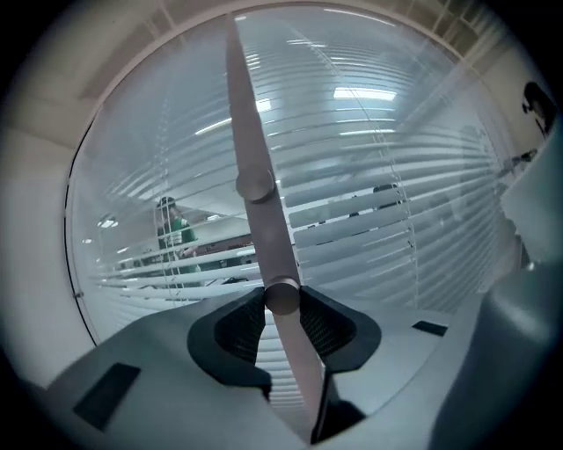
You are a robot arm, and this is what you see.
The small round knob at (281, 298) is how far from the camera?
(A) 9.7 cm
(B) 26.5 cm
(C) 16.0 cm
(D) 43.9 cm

(A)

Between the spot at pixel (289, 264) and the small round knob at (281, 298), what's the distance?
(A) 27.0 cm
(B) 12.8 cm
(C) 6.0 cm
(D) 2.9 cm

(D)

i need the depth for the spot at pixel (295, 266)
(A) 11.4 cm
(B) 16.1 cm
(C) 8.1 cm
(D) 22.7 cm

(A)

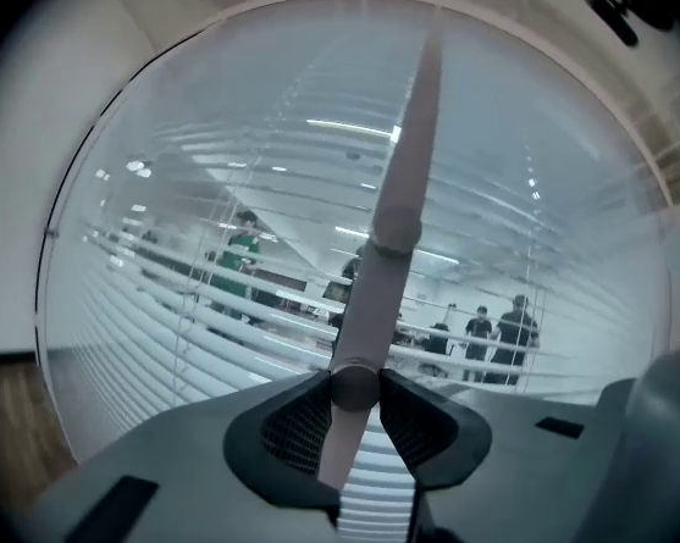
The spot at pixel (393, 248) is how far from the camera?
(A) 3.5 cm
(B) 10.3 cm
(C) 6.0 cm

(B)

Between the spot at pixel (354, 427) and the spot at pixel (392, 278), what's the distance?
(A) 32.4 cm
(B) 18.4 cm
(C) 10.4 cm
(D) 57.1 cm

(C)

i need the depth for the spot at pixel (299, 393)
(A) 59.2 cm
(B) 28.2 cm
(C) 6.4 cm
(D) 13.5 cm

(C)

